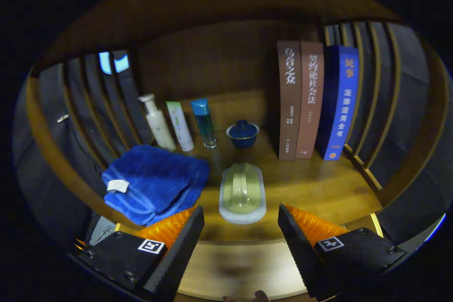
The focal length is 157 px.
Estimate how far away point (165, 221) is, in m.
0.101
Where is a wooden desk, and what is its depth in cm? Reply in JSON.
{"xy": [323, 192], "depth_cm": 23.7}
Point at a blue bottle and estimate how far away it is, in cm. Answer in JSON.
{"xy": [204, 122], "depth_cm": 34.4}
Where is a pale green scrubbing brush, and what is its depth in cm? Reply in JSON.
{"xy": [242, 192], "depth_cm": 20.4}
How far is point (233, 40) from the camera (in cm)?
29.9
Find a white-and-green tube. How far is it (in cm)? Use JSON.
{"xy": [180, 125], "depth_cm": 34.5}
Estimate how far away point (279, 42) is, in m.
0.179
